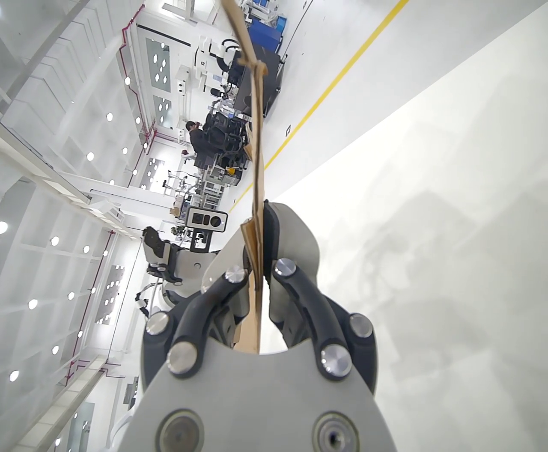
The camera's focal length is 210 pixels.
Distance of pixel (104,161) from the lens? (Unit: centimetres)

595.5cm

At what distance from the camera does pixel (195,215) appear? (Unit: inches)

12.8in

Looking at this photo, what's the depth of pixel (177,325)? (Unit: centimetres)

7.2cm

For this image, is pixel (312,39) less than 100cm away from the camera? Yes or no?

No

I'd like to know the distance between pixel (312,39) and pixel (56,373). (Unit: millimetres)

8972mm

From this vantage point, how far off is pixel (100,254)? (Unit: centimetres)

661.3cm

